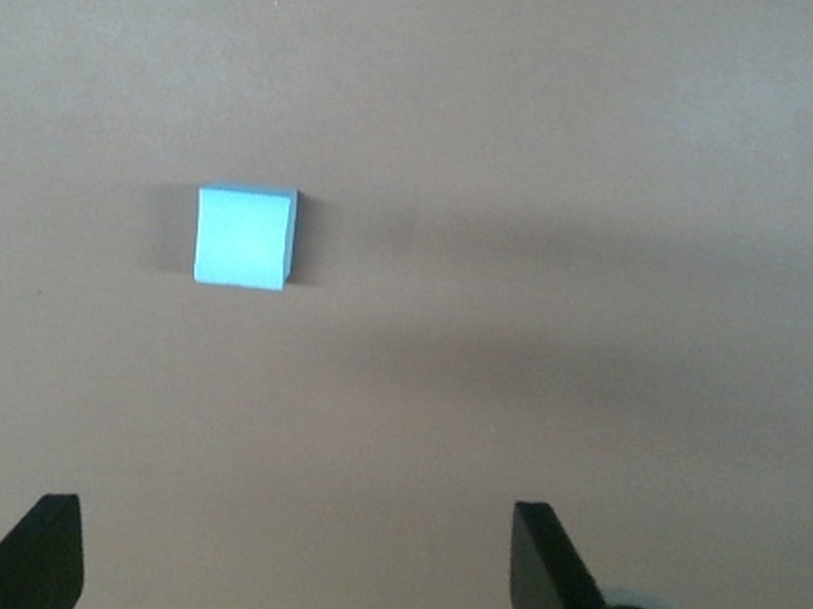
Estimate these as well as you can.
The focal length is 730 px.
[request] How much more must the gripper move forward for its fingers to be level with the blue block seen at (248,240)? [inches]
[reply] 12.2 in.
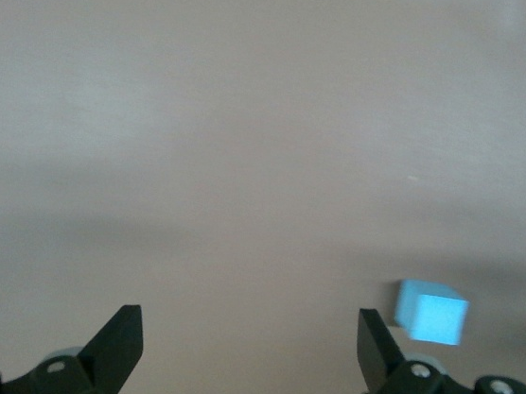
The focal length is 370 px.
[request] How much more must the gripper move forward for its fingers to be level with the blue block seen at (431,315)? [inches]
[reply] 10.9 in.
